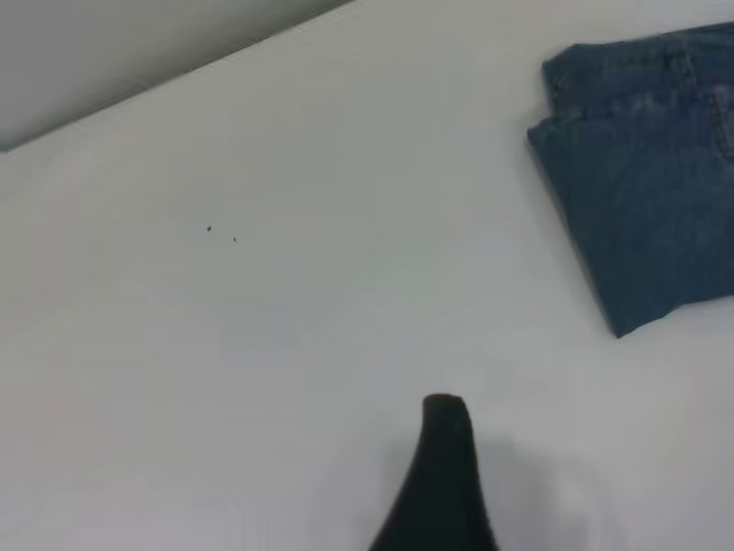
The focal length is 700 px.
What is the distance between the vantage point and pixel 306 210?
509mm

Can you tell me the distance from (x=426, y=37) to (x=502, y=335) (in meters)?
0.236

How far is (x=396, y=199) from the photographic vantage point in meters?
0.499

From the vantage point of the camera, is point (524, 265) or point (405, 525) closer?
point (405, 525)

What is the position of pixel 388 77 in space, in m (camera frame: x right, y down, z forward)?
(0.010, -0.154, 0.527)

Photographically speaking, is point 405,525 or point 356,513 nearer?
point 405,525

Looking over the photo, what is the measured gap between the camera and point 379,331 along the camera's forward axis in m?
0.473

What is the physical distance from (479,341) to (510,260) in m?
0.060

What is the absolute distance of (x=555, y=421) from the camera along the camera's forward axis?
43.6 cm

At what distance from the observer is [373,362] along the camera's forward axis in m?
0.467

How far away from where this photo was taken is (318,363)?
1.553ft

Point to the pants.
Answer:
(642,195)

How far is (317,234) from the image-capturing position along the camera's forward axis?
502 millimetres

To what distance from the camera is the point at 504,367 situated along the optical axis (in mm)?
451

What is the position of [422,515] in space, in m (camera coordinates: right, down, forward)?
(0.006, 0.029, 0.088)

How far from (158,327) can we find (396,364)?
0.570ft

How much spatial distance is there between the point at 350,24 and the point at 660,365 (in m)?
0.335
